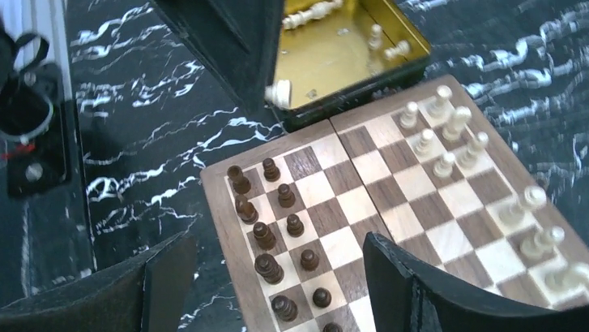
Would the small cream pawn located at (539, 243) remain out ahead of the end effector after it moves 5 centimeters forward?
yes
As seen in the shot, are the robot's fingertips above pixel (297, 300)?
yes
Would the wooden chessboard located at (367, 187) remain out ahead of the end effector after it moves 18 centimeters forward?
no
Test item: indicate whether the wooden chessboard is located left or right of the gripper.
right
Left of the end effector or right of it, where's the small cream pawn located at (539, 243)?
right
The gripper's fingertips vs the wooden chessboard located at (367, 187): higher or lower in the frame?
lower
